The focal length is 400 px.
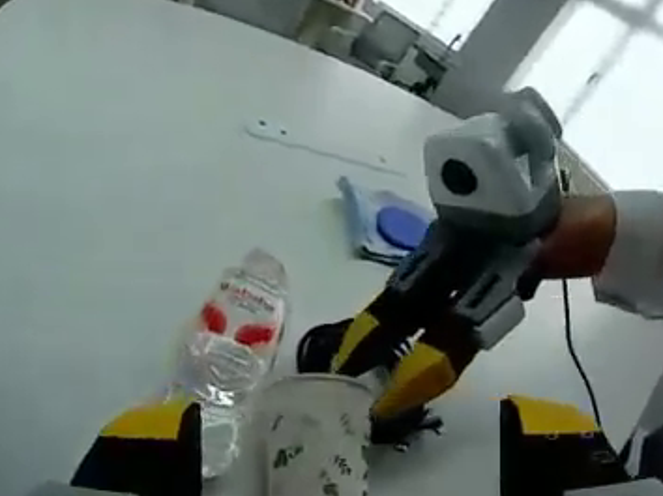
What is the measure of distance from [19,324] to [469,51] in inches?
138.62

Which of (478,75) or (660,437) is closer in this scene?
(660,437)

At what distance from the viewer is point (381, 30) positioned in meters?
2.898

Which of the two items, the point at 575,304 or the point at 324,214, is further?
the point at 575,304

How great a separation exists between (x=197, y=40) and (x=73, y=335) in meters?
0.647

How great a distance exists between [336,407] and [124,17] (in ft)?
2.466

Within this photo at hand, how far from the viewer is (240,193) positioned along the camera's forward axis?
39.8cm

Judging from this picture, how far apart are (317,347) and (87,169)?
0.845 feet

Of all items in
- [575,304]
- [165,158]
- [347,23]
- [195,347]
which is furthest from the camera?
[347,23]

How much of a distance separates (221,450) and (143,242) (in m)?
0.175

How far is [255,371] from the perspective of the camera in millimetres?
206

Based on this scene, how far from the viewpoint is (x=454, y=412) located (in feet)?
1.070

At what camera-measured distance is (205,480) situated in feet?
0.623

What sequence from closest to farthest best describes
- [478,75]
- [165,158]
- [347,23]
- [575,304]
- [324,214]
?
[165,158]
[324,214]
[575,304]
[478,75]
[347,23]

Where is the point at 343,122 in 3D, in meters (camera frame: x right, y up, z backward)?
(0.021, 0.232, -0.706)

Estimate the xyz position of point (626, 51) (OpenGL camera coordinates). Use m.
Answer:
(1.997, 1.325, -1.875)

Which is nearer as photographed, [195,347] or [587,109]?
[195,347]

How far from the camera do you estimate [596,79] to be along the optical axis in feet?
6.851

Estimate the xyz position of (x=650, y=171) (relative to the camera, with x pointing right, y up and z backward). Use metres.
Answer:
(1.959, 0.454, -1.809)

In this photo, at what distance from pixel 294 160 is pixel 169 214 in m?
0.222

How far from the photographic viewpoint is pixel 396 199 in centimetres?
54.0

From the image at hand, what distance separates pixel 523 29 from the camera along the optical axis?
2.510 meters

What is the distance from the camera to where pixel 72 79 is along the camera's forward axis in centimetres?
37.6
